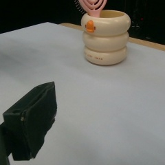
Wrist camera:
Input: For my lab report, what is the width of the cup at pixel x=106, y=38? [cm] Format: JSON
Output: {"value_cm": 9.7}
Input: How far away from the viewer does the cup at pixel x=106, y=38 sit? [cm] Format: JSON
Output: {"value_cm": 29.2}
